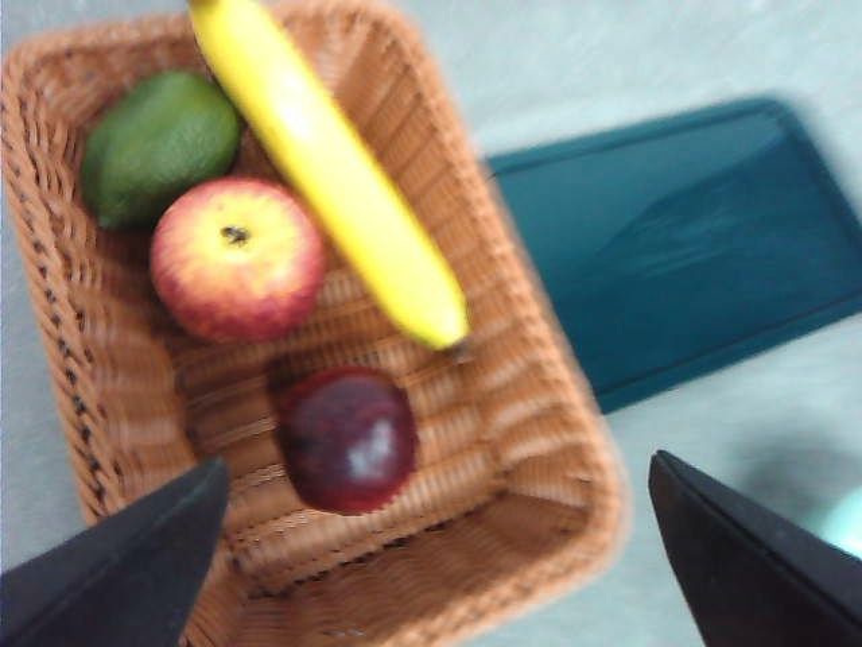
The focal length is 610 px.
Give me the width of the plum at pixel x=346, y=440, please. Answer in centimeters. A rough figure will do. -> 5 centimeters
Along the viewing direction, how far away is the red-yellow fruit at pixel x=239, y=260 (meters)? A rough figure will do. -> 0.24 meters
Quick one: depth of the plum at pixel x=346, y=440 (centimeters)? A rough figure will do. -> 23 centimeters
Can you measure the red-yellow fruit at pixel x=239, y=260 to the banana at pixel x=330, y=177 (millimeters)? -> 67 millimeters
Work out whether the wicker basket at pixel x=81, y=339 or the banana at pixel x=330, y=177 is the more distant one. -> The banana
